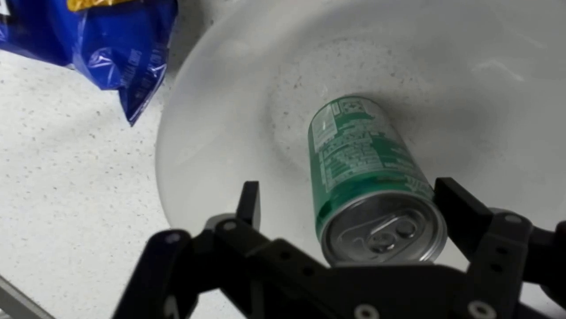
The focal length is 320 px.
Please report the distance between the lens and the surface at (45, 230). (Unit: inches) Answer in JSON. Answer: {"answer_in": 11.2}
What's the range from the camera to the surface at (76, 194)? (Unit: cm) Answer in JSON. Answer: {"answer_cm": 26.4}
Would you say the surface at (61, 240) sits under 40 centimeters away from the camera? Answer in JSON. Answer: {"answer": true}
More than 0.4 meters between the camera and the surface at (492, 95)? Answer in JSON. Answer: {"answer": false}
